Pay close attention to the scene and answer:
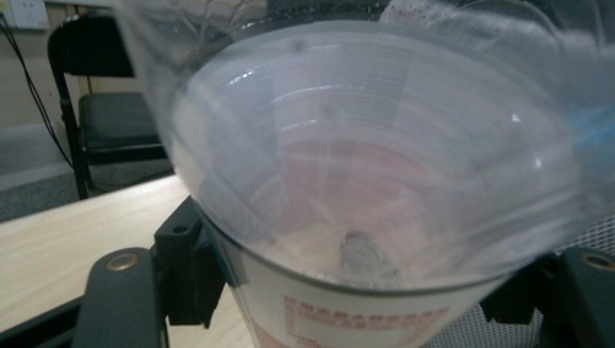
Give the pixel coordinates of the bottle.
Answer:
(363,161)

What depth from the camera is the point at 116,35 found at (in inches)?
28.62

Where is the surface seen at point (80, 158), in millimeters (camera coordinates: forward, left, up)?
(882, 642, 44)

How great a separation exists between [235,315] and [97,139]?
0.828 m

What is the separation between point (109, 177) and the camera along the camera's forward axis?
139.1 cm

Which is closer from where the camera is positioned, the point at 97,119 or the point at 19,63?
the point at 97,119

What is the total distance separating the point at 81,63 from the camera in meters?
0.751

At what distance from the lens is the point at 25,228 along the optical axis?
31.4 centimetres

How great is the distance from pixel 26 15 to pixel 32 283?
3.847 feet

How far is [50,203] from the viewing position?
117.9 centimetres

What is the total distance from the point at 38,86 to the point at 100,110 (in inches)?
14.22

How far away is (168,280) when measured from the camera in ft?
0.224

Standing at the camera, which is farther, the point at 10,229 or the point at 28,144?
the point at 28,144

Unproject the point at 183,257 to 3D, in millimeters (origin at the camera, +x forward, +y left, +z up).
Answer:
(67, 27, -18)

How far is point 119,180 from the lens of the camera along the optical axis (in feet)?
4.573

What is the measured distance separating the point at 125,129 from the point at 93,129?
8.2 centimetres

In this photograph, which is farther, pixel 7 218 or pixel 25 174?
pixel 25 174

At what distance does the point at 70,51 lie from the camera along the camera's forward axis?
2.350ft
